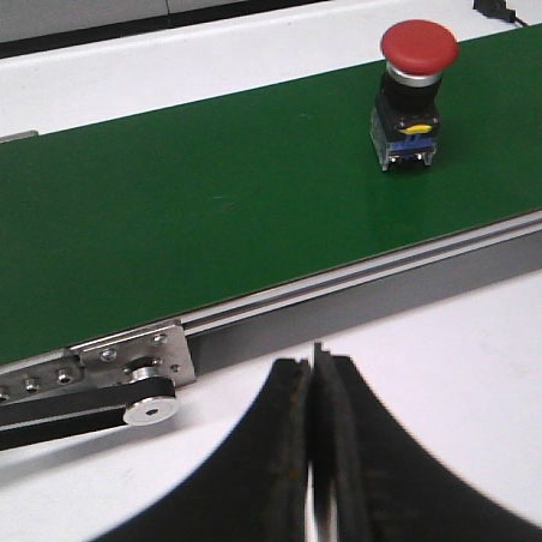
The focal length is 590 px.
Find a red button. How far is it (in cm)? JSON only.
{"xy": [419, 47], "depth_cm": 28.5}
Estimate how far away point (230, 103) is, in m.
0.38
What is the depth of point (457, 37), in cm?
53.3
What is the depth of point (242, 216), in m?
0.32
